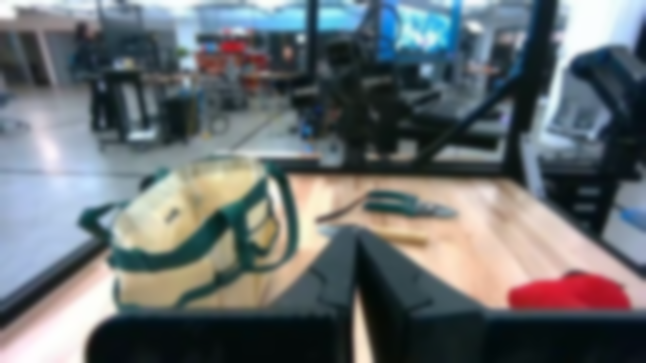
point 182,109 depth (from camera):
147.2 inches.
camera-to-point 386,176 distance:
30.0 inches.
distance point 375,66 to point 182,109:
145.6 inches.
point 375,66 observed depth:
21.3 inches.
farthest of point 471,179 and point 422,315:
Point 471,179.
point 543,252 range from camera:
18.8 inches.
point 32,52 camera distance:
183.7 inches.
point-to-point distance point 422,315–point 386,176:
28.3 inches.
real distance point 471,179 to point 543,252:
11.2 inches.
